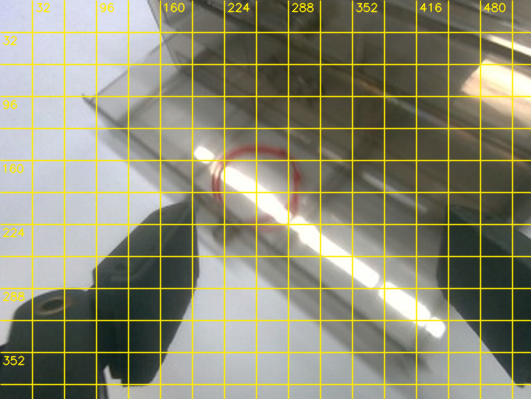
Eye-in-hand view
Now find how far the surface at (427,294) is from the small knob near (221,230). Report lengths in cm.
About 10.2 cm.
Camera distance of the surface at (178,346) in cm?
About 17.0 cm.
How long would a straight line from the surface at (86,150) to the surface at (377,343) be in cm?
About 21.0 cm.
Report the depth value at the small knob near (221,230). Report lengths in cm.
About 17.8 cm.
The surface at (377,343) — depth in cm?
About 15.6 cm.
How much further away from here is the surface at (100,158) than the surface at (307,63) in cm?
About 7.4 cm.
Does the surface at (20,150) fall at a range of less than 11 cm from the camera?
No.
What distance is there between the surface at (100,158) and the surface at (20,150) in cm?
About 6.1 cm.
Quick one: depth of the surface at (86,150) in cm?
About 24.1 cm.
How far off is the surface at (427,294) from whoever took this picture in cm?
About 16.3 cm.
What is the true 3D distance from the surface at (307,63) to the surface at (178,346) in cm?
About 14.3 cm.
